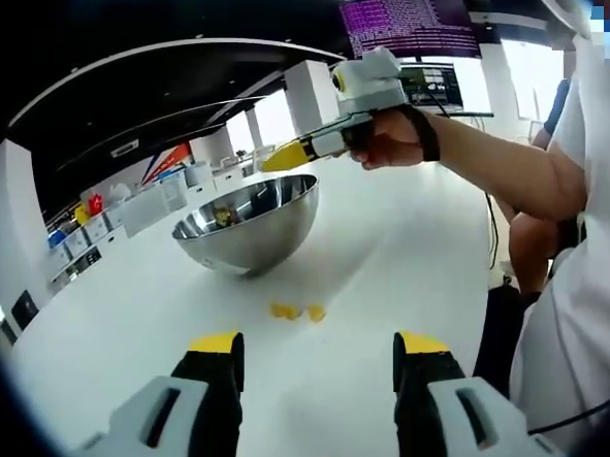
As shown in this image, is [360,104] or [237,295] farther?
[237,295]

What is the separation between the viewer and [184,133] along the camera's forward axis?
5510 mm

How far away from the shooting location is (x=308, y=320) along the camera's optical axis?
0.599 feet

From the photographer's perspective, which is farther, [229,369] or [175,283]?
[175,283]

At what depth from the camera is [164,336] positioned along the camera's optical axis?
0.638 feet

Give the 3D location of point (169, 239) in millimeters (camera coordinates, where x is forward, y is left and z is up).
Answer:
(550, 397, -31)

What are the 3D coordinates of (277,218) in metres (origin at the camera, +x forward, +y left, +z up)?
(0.198, 0.025, 0.009)

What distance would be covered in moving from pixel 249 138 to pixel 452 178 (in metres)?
6.062

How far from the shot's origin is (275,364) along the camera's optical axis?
146 mm

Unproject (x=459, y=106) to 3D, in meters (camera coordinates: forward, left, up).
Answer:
(0.694, -0.694, 0.568)

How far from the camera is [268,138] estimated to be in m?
5.344

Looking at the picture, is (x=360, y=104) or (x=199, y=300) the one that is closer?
(x=360, y=104)

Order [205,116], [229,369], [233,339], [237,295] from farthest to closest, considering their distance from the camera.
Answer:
[205,116] → [237,295] → [233,339] → [229,369]

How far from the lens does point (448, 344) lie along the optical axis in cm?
11.5

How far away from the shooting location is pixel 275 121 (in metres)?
4.989

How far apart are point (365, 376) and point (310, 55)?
15.724 ft

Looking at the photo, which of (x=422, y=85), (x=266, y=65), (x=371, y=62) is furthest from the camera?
(x=266, y=65)

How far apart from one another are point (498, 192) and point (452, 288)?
170 millimetres

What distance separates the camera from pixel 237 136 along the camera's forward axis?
18.945 feet

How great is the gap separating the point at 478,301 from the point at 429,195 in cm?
27.0

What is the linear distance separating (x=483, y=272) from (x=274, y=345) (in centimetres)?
20.9

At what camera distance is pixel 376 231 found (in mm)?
293

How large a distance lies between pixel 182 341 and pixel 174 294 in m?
0.113
